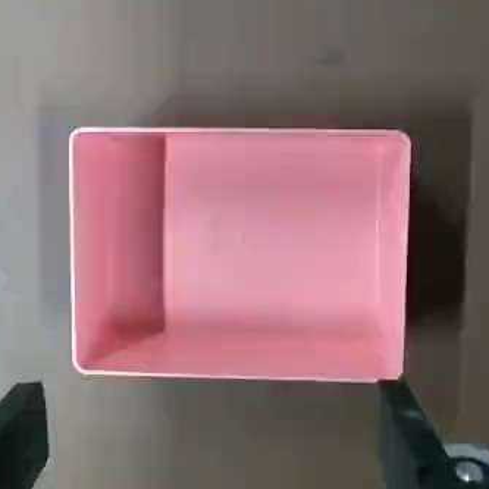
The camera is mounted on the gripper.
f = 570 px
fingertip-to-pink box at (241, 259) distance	40.8 cm
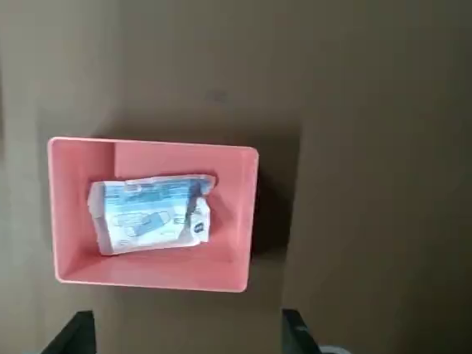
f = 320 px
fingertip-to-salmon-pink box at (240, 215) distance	37.9 cm
